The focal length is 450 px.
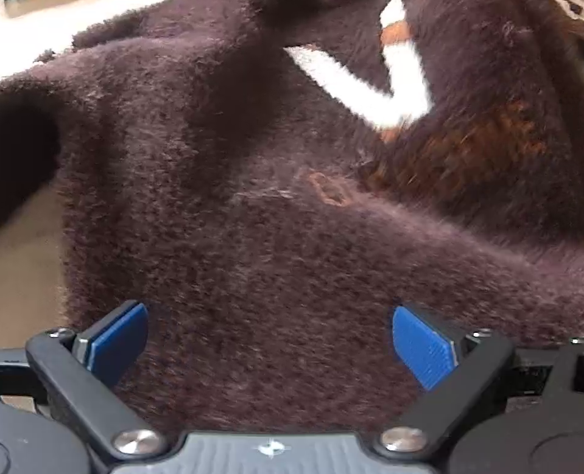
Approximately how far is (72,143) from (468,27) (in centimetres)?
23.9

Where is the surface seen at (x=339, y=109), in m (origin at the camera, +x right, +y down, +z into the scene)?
(0.029, -0.077, 0.268)

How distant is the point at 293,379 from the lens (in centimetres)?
18.1

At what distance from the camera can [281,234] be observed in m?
0.22

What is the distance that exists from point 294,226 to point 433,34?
158 mm

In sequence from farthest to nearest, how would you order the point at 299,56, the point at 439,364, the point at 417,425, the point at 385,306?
the point at 299,56, the point at 385,306, the point at 439,364, the point at 417,425

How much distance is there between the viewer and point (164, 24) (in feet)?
1.02

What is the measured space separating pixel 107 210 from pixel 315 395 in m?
0.13

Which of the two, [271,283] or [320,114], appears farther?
[320,114]

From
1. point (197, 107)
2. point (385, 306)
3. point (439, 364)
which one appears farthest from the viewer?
point (197, 107)

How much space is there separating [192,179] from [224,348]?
0.09 metres

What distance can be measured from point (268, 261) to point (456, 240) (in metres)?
0.09

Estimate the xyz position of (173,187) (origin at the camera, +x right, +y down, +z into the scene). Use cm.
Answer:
(-6.0, -2.5, 22.4)

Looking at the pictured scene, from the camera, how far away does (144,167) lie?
22.2 centimetres

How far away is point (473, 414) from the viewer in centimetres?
7.2

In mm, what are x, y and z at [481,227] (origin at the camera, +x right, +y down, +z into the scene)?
(99, -3, 225)

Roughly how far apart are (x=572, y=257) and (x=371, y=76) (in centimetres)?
16.8

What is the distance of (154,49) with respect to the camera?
25.3cm

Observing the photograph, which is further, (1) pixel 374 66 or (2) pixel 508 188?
(1) pixel 374 66

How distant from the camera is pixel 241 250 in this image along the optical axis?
8.38 inches

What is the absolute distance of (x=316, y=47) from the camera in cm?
30.4

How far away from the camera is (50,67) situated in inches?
8.40

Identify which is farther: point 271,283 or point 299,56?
point 299,56
